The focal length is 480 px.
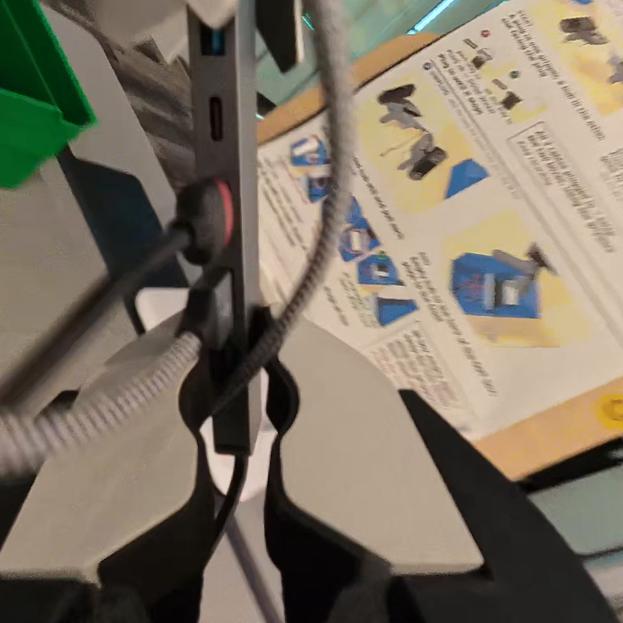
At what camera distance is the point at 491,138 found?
0.389 m

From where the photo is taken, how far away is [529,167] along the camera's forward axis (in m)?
0.383

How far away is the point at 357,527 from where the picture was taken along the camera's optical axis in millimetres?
69

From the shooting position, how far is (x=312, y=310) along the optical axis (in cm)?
37.5

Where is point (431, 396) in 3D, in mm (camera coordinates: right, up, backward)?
(84, -64, -362)

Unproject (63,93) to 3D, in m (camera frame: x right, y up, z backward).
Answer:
(-0.202, 0.175, -0.369)

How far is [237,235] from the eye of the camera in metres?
0.100

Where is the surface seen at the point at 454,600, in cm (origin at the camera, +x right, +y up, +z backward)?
(1.7, -3.7, -6.2)

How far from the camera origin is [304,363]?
10.4cm

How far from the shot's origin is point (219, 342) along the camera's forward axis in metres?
0.108

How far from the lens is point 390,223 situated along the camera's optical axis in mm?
385

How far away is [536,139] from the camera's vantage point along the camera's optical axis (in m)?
0.386
